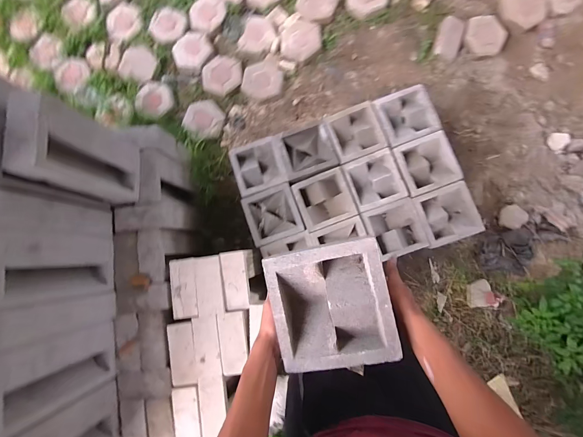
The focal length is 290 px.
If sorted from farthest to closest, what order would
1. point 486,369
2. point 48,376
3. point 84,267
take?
1. point 486,369
2. point 84,267
3. point 48,376

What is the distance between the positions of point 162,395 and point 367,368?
28.06 inches

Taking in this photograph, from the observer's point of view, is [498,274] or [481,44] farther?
[481,44]

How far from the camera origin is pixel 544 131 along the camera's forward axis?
1.48 meters

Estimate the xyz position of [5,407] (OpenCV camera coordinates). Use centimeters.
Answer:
(-65.5, 43.3, 65.6)

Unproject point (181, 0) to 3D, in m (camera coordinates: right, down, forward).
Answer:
(-0.600, -1.190, 1.598)

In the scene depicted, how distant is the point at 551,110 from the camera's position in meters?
1.50

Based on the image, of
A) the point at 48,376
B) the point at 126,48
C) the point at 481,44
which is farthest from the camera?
the point at 126,48

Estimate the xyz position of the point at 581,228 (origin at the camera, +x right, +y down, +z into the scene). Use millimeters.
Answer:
(1349, 49, 1377)

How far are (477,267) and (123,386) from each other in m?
1.48

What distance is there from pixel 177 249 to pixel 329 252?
0.85 meters

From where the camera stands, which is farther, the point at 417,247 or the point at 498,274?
the point at 498,274

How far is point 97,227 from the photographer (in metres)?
1.04

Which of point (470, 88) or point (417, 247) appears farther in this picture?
point (470, 88)

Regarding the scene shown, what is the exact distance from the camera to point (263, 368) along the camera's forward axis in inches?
19.12

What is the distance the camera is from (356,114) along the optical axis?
3.867 ft

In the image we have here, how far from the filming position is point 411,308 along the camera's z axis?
1.614 feet

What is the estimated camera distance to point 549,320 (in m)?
1.13

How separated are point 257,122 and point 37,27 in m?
1.36

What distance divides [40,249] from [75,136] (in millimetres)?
326

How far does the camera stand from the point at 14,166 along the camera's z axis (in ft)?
2.38

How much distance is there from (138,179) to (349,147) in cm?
81.2

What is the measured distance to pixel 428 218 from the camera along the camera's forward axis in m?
1.11
